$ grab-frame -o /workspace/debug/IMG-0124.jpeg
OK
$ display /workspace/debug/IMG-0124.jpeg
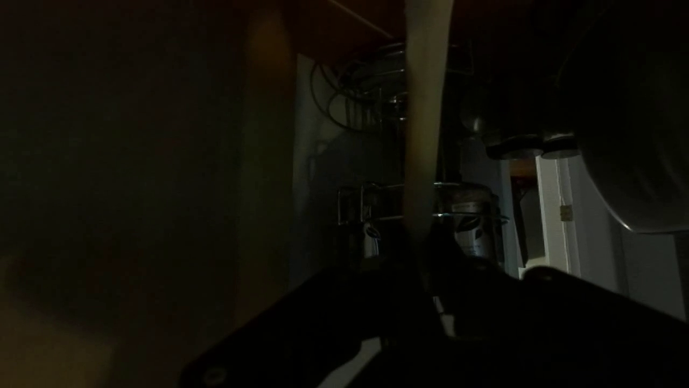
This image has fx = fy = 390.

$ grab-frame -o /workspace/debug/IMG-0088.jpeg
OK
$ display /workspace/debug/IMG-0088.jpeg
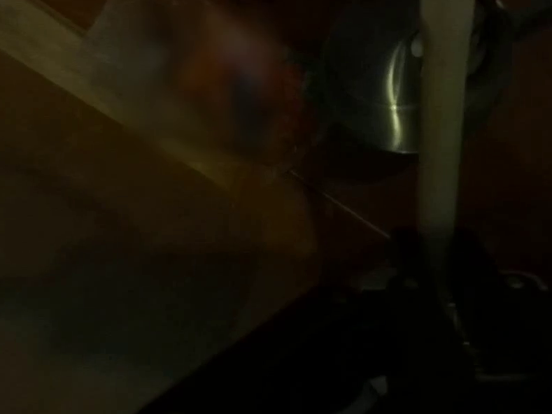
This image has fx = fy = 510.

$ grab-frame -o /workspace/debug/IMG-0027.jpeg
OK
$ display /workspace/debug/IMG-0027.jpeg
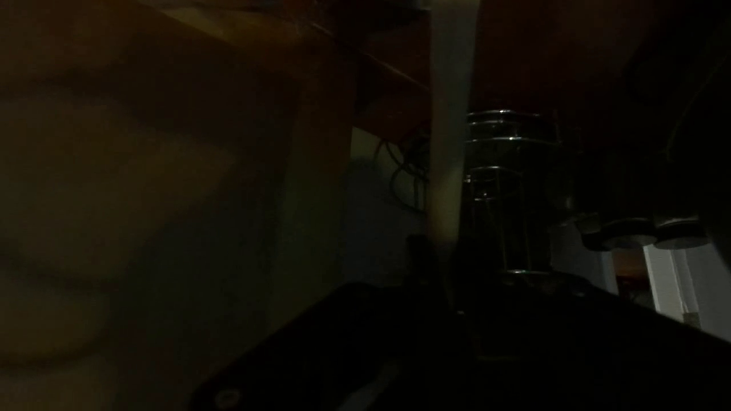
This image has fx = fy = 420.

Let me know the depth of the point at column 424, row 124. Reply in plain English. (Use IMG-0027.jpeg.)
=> I'd estimate 372 millimetres.
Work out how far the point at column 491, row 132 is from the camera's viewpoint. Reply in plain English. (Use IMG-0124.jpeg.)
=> About 447 millimetres.
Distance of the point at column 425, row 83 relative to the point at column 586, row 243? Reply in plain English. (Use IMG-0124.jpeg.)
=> Around 1220 millimetres, point to point.
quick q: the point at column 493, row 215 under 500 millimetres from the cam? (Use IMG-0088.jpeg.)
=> Yes.
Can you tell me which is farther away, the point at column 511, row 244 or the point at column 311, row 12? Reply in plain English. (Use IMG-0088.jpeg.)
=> The point at column 511, row 244 sits farther back.
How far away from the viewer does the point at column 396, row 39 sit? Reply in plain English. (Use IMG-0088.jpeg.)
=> Depth: 215 millimetres.
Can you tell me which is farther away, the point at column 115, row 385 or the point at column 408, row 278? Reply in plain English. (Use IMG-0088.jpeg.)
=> the point at column 115, row 385
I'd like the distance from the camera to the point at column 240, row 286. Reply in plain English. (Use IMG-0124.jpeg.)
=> Approximately 235 millimetres.
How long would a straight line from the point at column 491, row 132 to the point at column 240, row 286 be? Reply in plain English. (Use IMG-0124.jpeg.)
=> Around 335 millimetres, point to point.
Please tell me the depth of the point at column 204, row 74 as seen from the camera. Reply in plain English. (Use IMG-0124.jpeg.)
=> Around 238 millimetres.
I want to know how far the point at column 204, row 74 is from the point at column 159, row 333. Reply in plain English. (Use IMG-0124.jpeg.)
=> It's about 148 millimetres.
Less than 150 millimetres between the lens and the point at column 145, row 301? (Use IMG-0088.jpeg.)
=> No.
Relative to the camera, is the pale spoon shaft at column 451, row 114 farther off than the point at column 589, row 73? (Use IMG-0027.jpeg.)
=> No.
